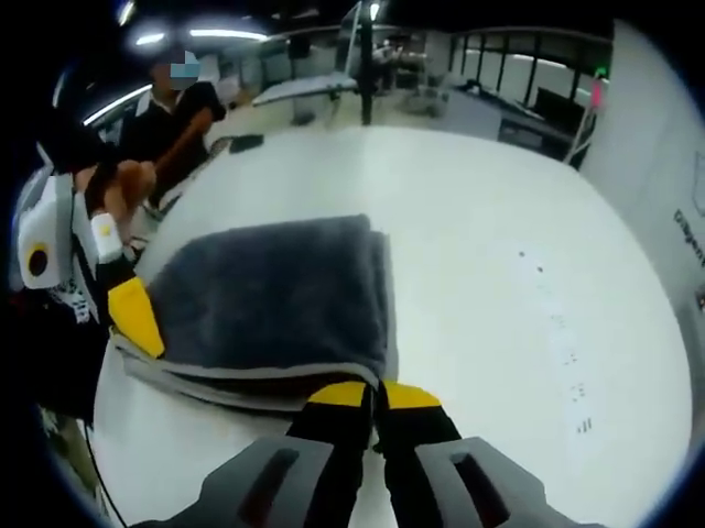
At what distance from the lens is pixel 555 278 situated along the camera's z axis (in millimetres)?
235

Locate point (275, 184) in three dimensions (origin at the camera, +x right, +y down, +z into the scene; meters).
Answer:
(-0.153, -0.151, 0.351)

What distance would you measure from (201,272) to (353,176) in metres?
0.27

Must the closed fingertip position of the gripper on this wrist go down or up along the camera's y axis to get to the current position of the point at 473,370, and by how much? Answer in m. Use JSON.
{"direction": "down", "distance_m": 0.027}

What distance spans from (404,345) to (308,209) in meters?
0.22

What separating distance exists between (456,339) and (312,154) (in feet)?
1.39

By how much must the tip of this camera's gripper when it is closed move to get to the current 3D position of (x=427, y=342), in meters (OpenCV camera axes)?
(0.041, 0.003, 0.063)

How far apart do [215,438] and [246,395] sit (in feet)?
0.20

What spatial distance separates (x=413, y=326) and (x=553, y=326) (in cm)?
16.6

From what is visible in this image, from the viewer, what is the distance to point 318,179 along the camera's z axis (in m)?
0.35

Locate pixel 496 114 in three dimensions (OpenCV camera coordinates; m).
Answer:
(1.093, -1.355, 1.414)

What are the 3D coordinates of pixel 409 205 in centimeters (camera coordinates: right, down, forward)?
(5.8, -9.6, 31.1)

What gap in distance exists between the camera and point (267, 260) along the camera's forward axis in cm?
21.0

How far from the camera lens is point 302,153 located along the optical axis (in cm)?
42.9

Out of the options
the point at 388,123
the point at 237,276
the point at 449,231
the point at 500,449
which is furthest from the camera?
the point at 388,123

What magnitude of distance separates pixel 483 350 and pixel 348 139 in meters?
0.50

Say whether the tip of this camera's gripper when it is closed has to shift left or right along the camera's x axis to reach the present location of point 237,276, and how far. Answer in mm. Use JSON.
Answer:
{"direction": "left", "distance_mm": 135}

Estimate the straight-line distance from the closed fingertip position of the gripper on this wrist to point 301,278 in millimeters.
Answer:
107

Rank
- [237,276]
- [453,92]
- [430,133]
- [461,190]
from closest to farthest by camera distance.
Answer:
[237,276], [461,190], [430,133], [453,92]

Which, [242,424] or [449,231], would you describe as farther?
[449,231]

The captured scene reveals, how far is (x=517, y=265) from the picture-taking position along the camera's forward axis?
0.810 feet

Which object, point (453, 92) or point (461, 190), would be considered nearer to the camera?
point (461, 190)

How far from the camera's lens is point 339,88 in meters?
0.45

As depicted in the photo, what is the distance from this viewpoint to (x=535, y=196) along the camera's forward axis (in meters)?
0.36

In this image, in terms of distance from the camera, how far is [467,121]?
1.83m

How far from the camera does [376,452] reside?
0.14 metres

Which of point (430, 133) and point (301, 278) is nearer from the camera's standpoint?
point (301, 278)
